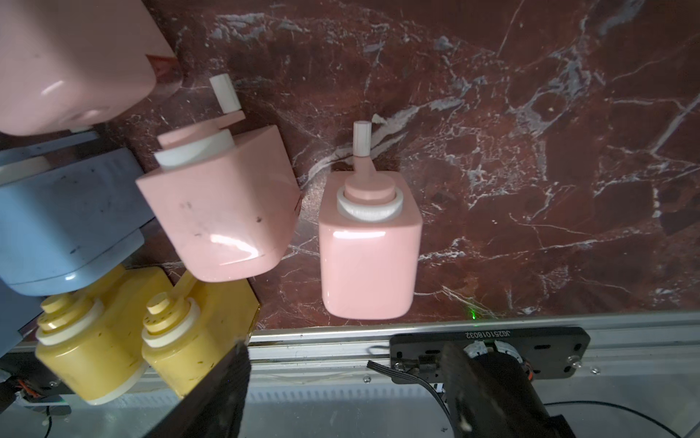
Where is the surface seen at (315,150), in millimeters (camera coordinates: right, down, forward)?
(-21, -45, 181)

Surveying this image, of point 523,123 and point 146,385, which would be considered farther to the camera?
point 146,385

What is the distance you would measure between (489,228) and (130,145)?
0.290 metres

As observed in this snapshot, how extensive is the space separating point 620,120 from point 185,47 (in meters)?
0.289

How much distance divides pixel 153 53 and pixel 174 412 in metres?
0.161

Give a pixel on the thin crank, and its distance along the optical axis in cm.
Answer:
(362, 141), 15.9 cm

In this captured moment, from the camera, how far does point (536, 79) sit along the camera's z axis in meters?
0.156

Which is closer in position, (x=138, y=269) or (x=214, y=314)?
(x=214, y=314)

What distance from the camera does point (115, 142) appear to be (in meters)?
0.185

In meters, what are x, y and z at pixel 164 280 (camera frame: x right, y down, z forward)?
(-0.173, 0.058, 0.237)

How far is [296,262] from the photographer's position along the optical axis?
231mm

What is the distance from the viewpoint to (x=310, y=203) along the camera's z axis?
0.662 ft

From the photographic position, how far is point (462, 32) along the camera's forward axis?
0.146 metres

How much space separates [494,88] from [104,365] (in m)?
0.330

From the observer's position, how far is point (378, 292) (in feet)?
0.441

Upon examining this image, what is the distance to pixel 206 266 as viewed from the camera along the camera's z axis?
0.131 metres

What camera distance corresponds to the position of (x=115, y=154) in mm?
171

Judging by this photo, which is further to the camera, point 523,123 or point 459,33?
point 523,123
